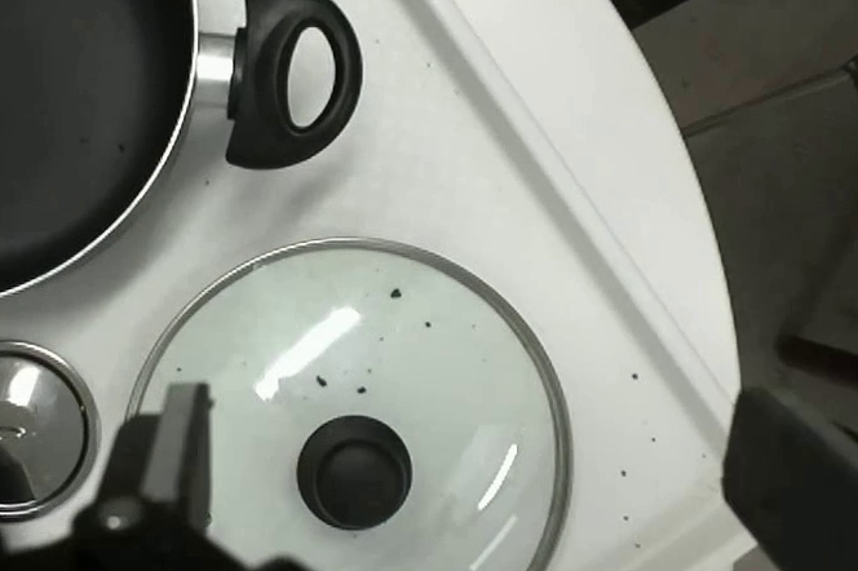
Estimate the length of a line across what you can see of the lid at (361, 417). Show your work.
Real size ≈ 24.8 cm
Edge pixels: (166, 332), (564, 506)
Size in pixels = √((564 - 166)² + (506 - 332)²) = 434 px
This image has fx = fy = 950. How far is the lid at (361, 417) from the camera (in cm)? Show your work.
Depth = focal length × real size / size in pixels = 950 × 24.8 / 434 = 54.3 cm
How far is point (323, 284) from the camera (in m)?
0.54
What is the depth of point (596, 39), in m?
0.53
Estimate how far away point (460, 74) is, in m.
0.53
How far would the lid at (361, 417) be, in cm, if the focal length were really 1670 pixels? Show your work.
Depth = focal length × real size / size in pixels = 1670 × 24.8 / 434 = 95.4 cm
